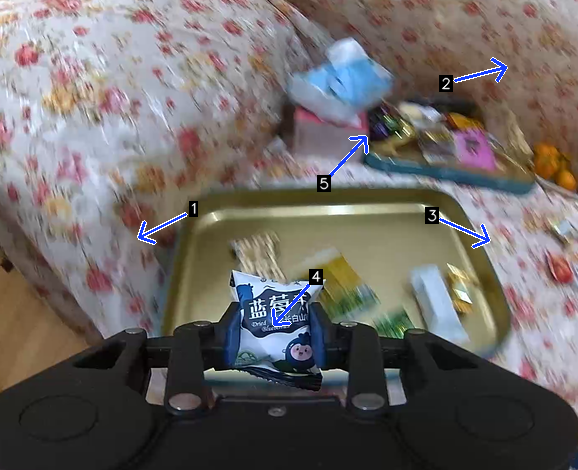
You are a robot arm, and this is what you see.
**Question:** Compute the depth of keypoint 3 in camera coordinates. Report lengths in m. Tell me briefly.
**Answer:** That's 0.328 m.

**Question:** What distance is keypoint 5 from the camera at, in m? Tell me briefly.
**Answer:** Looks like 0.393 m.

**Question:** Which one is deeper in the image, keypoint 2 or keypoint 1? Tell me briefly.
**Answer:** Keypoint 2, I'd say.

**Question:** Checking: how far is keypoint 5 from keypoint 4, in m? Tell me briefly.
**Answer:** They're about 0.328 m apart.

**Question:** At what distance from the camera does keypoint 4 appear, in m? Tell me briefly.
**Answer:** Roughly 0.134 m from the viewpoint.

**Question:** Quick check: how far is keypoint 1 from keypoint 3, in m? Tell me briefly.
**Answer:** Looks like 0.379 m.

